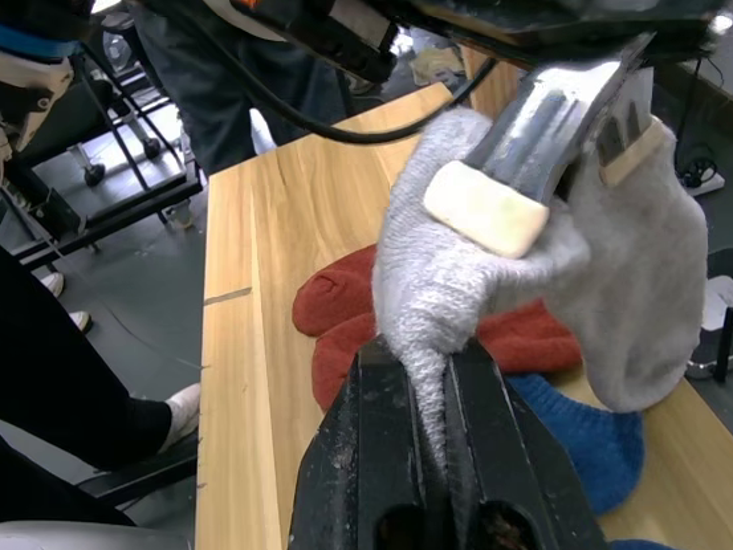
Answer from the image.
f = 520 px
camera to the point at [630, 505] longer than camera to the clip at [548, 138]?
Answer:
Yes.
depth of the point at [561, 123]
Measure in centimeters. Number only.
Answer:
8.6
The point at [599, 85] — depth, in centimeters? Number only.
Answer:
8.7
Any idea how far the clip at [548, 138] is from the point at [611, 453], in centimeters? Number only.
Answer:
20.7
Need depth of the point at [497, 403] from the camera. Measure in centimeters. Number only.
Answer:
6.9
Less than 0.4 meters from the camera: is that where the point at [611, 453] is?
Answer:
Yes.
